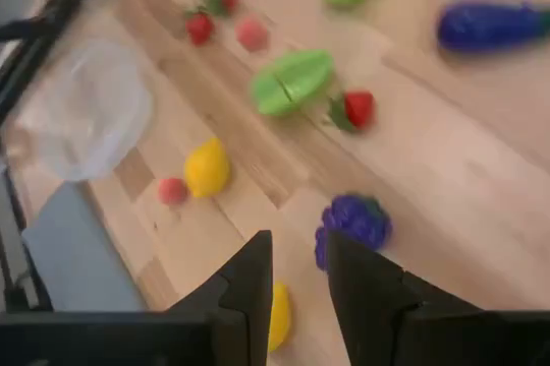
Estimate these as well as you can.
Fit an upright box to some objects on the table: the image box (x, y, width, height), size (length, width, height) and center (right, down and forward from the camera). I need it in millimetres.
red toy strawberry: [329, 90, 46, 42]; [34, 27, 32]; [64, -54, 270] mm
green toy fruit: [251, 50, 82, 66]; [73, 44, 38]; [20, -85, 298] mm
yellow toy lemon: [184, 137, 46, 60]; [57, 33, 38]; [-58, -13, 321] mm
small pink ball: [235, 16, 34, 36]; [26, 25, 22]; [-24, -155, 348] mm

